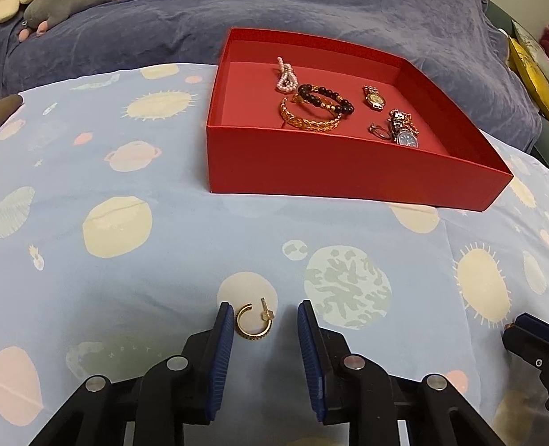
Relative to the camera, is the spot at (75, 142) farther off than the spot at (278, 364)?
yes
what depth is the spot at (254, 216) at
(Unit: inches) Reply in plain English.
Along the camera's viewing axis, the spot at (254, 216) is 6 in out.
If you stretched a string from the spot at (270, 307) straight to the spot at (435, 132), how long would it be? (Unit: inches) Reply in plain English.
The 3D distance between the spot at (270, 307) and the spot at (435, 132) comes to 11 in.
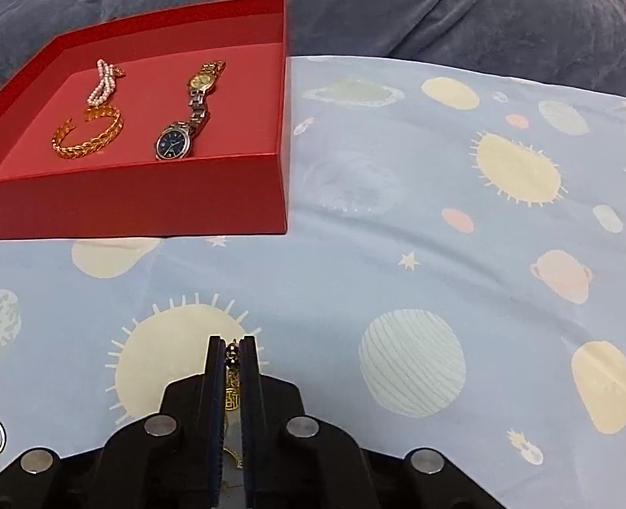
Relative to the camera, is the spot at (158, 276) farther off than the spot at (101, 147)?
no
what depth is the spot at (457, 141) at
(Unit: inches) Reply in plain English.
Along the camera's viewing axis, the spot at (457, 141) is 10 in out.
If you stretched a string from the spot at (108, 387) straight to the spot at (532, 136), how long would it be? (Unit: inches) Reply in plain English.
The 3D distance between the spot at (108, 387) and the spot at (532, 136) comes to 12 in.
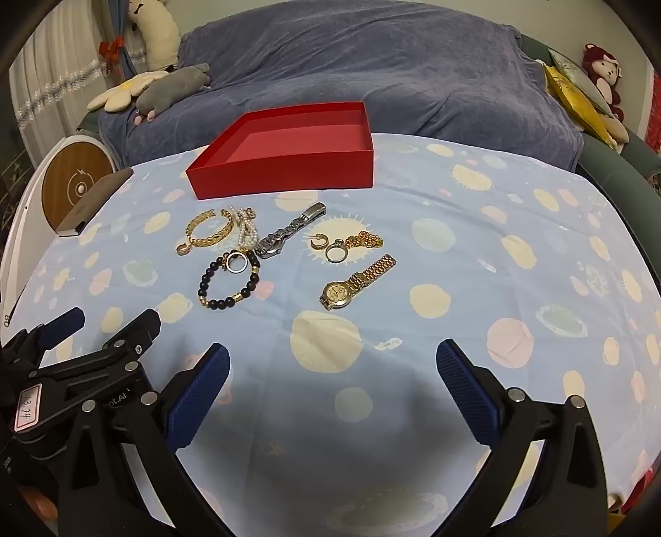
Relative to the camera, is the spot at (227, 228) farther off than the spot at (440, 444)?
yes
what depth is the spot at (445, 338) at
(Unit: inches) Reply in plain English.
Along the camera's viewing axis, the spot at (445, 338) is 7 in out.
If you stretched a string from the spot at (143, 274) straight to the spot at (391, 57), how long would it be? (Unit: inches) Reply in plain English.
The 3D distance between the spot at (143, 274) and the spot at (391, 57) comes to 49 in.
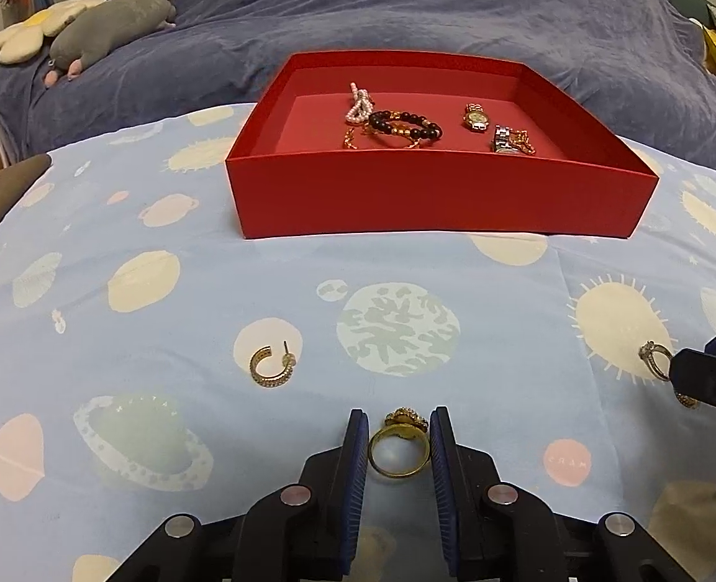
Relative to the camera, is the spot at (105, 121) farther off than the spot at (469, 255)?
yes
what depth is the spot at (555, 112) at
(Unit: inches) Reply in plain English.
Along the camera's viewing axis, the spot at (555, 112) is 11 in out.
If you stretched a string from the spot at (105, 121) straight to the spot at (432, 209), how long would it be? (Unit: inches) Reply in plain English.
The 3D distance between the spot at (105, 121) and the spot at (432, 209) comes to 36 in.
